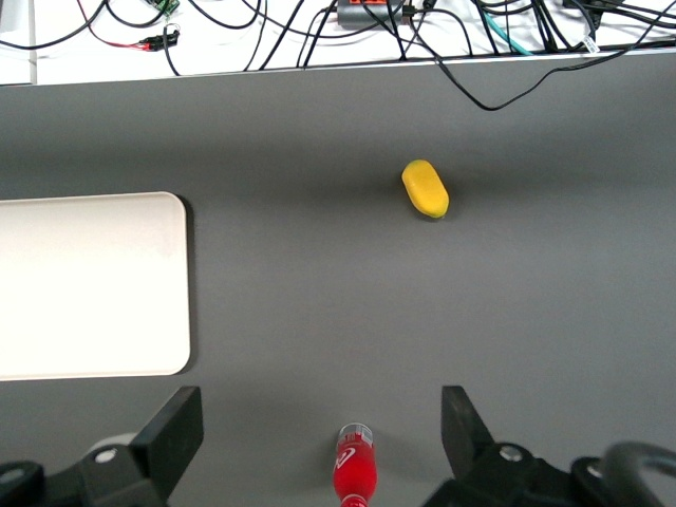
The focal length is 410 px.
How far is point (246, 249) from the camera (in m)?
0.598
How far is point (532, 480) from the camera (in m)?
0.087
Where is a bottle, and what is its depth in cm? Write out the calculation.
Position in the image: (355, 474)
Endpoints: (335, 464), (375, 464)
Size in the image = 375 - 335 = 40 px
Physical size ≈ 4.8 cm
Distance from the camera = focal length × physical size / size in the image = 410 × 4.8 / 40 = 49.2 cm
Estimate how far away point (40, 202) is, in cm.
61.0
